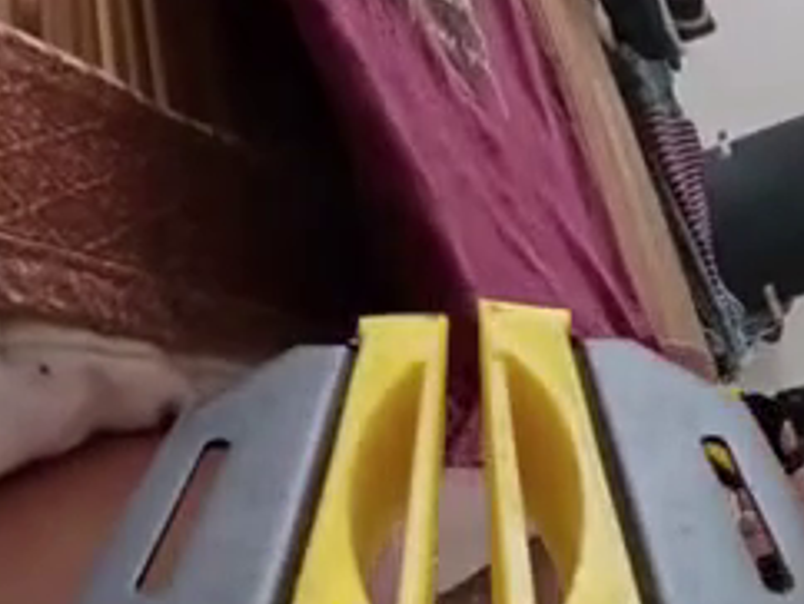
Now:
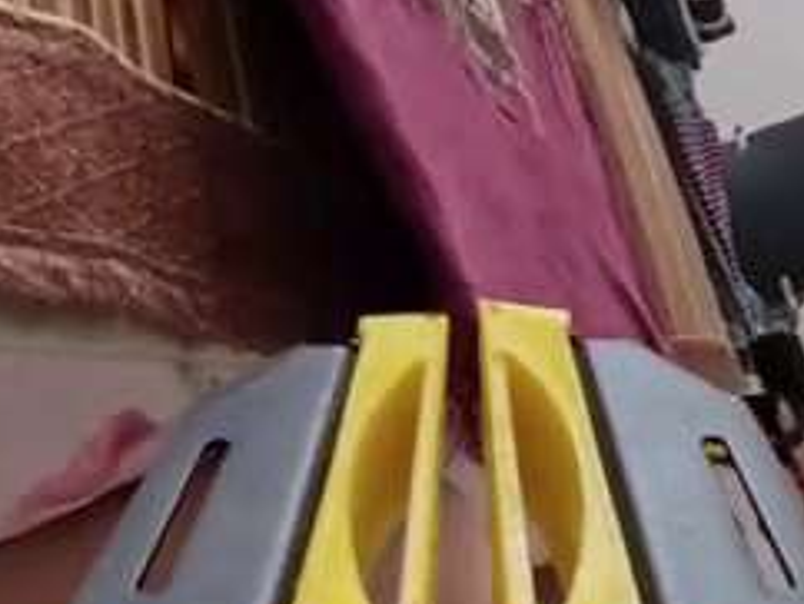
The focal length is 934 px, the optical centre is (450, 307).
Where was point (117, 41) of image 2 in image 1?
out of view
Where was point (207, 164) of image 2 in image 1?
[57, 114]
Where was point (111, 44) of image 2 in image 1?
out of view
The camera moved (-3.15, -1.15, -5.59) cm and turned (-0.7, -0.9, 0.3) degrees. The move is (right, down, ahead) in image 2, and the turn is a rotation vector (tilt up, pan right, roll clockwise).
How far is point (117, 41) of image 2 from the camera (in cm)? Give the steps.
Same point in image 1: out of view, so can't triangulate
Depth: about 30.6 cm
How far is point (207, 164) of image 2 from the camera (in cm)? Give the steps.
Same point in image 1: (57, 114)
Lens distortion: too large to triangulate
Depth: about 33.7 cm
